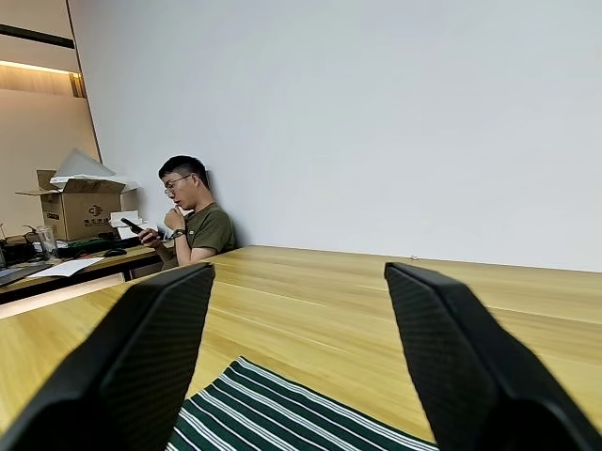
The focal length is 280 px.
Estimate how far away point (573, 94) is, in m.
0.520
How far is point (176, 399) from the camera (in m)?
0.076
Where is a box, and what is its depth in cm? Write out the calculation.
Position in the image: (78, 210)
Endpoints: (62, 239), (72, 178)
Size in the image = √((72 - 62)² + (239 - 178)²) = 62 px
Actual size ≈ 31.3 cm
Depth = focal length · actual size / size in the image = 280 · 31.3 / 62 = 141.4 cm
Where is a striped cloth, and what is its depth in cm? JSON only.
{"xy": [251, 409], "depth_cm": 33.6}
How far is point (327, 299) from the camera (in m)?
0.614
